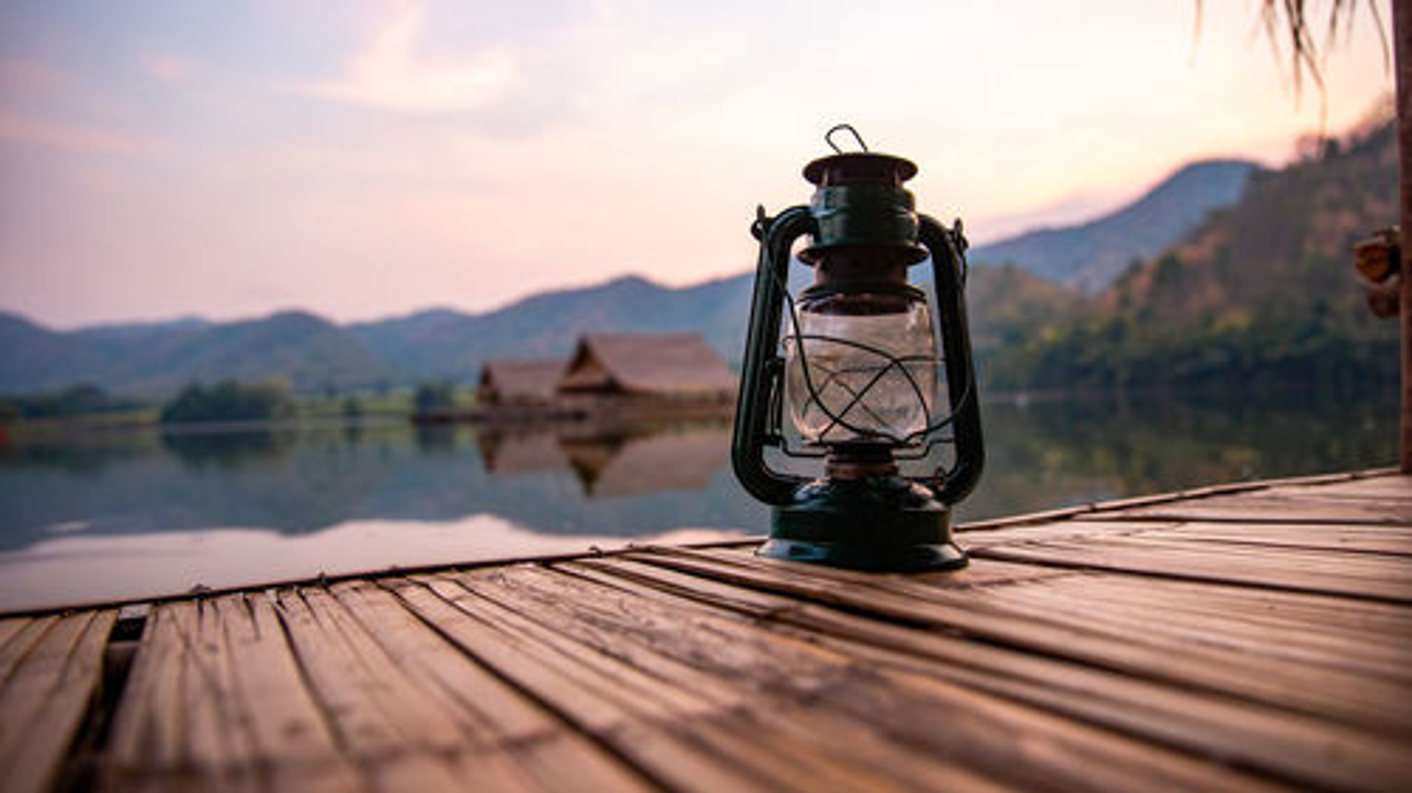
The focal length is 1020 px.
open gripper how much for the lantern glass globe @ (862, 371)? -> 9.1 centimeters
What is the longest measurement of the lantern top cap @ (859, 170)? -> 6.0 centimeters
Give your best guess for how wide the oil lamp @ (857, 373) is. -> 12.7 centimeters
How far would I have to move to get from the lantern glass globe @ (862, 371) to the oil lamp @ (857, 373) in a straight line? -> 0.4 centimeters
